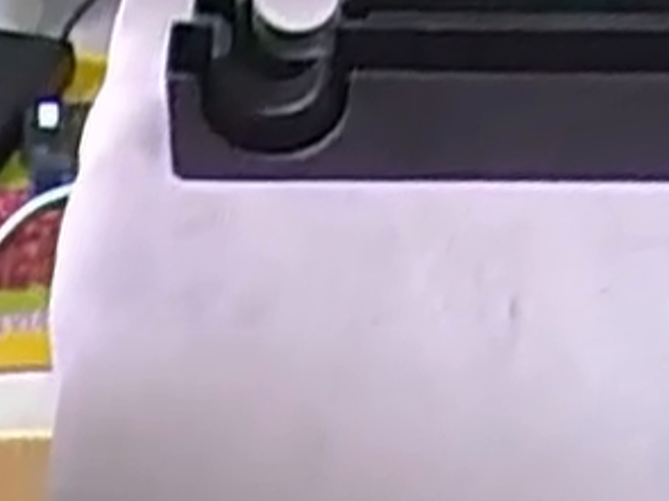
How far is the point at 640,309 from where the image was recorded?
1.178ft

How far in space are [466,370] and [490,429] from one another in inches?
0.66

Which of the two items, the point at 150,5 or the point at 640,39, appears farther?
the point at 150,5

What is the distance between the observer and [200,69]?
0.384 meters

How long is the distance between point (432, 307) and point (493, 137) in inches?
2.35

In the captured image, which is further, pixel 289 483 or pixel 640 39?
pixel 640 39

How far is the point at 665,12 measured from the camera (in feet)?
1.354

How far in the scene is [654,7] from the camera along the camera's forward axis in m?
0.415

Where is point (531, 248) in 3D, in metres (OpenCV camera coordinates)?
(0.044, 0.000, 0.379)

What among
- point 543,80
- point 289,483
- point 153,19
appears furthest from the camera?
point 153,19

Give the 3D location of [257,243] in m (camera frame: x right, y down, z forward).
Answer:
(-0.017, -0.002, 0.380)

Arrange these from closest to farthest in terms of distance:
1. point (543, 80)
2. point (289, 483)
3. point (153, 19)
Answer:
point (289, 483), point (543, 80), point (153, 19)

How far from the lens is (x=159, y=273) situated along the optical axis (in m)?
0.371

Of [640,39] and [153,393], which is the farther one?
[640,39]

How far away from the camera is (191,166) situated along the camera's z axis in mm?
398

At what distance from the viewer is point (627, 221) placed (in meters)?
0.395

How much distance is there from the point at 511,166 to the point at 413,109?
2.9 centimetres

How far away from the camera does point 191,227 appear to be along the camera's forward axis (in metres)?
0.387

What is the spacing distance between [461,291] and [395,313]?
0.62 inches

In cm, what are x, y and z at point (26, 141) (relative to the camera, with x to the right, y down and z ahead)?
(-20.5, -7.2, 111.8)

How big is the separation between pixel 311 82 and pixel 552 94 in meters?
0.056

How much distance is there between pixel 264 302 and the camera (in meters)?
0.362

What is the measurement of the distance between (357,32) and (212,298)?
7.9cm
